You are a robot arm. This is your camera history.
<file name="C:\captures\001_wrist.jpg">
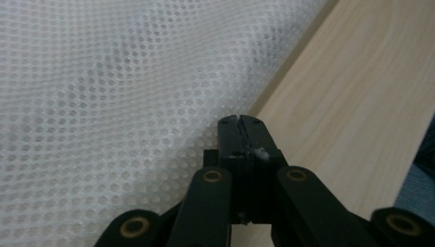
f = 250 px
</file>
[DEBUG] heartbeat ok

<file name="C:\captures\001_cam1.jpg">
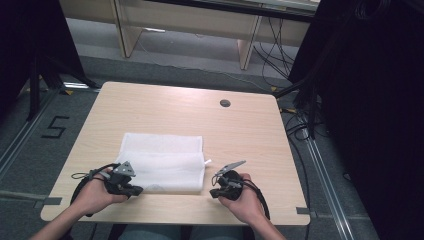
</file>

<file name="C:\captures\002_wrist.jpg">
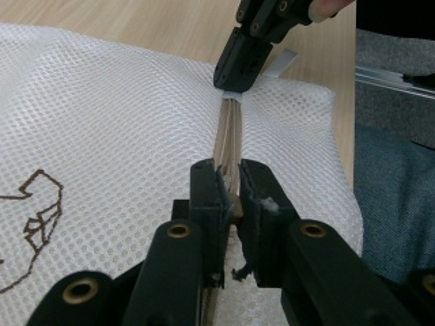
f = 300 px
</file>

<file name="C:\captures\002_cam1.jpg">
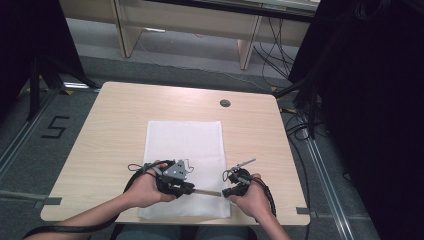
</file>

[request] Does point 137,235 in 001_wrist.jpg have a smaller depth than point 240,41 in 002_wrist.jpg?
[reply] Yes.
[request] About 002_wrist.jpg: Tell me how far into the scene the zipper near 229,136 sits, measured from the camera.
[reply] 188 mm.
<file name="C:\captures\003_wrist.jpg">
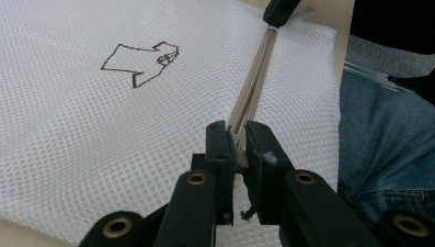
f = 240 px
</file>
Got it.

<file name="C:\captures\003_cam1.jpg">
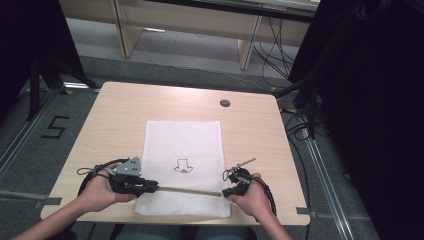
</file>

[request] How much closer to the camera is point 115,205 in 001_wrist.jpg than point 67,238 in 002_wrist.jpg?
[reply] 42 mm.
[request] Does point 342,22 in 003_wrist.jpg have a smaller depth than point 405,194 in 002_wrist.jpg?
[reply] No.
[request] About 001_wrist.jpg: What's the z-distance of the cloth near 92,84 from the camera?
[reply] 138 mm.
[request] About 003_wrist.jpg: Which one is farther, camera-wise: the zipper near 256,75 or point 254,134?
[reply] The zipper near 256,75.
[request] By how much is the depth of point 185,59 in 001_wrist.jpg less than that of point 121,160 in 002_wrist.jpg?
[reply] 30 mm.
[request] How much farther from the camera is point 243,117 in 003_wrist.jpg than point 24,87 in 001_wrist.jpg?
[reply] 71 mm.
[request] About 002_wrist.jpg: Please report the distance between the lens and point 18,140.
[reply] 175 mm.
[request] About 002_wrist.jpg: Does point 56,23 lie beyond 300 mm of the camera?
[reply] No.
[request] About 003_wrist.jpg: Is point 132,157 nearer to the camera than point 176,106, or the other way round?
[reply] Point 132,157.
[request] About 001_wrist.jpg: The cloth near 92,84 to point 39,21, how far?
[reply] 53 mm.
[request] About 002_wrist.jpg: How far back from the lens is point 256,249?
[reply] 79 mm.
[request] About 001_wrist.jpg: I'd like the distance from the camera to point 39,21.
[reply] 144 mm.
